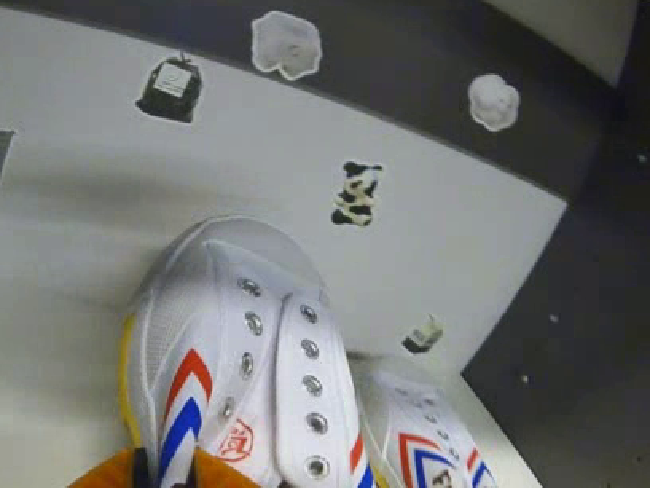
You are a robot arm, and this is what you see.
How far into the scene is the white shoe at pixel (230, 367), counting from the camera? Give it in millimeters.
159 millimeters from the camera.
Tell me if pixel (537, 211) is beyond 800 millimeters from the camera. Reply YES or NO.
NO
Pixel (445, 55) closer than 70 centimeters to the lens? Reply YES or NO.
YES
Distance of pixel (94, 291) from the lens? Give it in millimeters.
About 292 millimeters from the camera.
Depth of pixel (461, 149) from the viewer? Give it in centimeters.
31.1 centimeters, roughly.
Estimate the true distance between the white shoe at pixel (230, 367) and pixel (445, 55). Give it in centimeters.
About 23.2 centimeters, straight-line.
